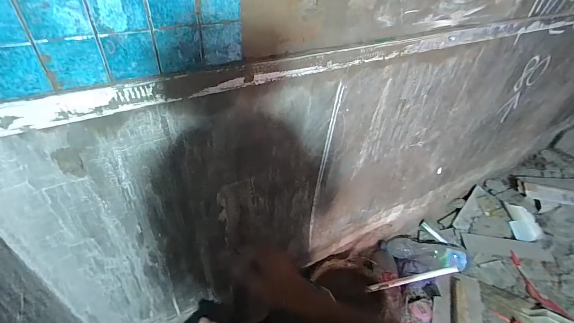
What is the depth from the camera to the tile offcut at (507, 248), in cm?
126.0
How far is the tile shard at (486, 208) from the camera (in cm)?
135.0
